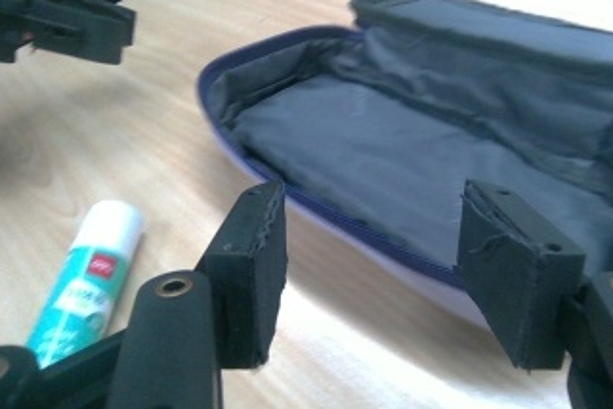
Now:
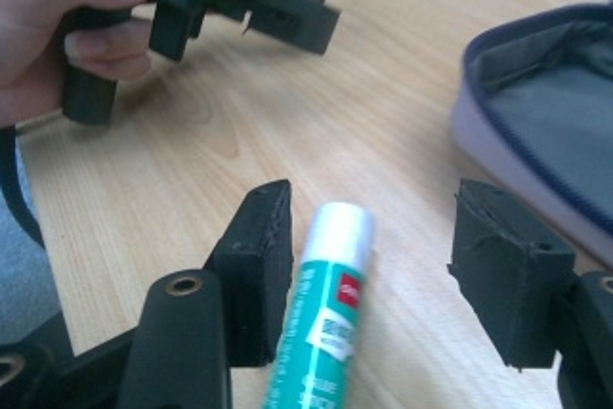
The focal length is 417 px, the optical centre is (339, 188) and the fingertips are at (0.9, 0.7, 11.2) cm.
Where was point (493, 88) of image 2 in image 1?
[253, 99]
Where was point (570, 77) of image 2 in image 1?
[318, 83]
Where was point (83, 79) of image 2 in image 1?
out of view
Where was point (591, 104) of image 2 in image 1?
[328, 101]
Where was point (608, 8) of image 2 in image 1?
[336, 27]
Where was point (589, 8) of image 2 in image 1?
[318, 29]
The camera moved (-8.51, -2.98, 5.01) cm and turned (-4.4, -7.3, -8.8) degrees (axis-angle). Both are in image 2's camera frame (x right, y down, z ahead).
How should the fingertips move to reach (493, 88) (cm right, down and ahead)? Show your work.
Same point in image 1: (253, 99)
Lens distortion: small
With the camera's turn undone = (253, 99) rotated by (4.4, 7.3, 8.8) degrees = (323, 58)
Parallax in x = 323 - 493 = -170 px
Pixels from centre = 323 - 339 = -16 px
Depth = (focal length * move right - pixels from centre * move ahead) / parallax = (417 * (-8.51) - (-16) * 5.01) / (-170) = (-3548.67 - (-80.16)) / (-170) = -3468.51 / (-170) = 20.4 cm
Right of the camera = (x - centre x) * depth / focal length = (493 - 339) * 20.4 / 417 = 7.5 cm
Down from the camera = (y - centre y) * depth / focal length = (88 - 188) * 20.4 / 417 = -4.9 cm
Offset = (right, down, depth) - fingertips = (7.5, -4.9, 20.4) - (0.9, 0.7, 11.2) = (6.6, -5.6, 9.2) cm
Between the fingers? no
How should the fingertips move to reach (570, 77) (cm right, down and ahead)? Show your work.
Same point in image 1: (318, 83)
Lens distortion: small
With the camera's turn undone = (318, 83) rotated by (4.4, 7.3, 8.8) degrees = (390, 50)
Parallax in x = 390 - 570 = -180 px
Pixels from centre = 390 - 339 = 51 px
Depth = (focal length * move right - pixels from centre * move ahead) / parallax = (417 * (-8.51) - 51 * 5.01) / (-180) = (-3548.67 - 255.51) / (-180) = -3804.18 / (-180) = 21.1 cm
Right of the camera ≈ 11.8 cm
Down from the camera ≈ -5.7 cm
Offset = (right, down, depth) - fingertips = (11.8, -5.7, 21.1) - (0.9, 0.7, 11.2) = (10.9, -6.4, 9.9) cm
Between the fingers? no
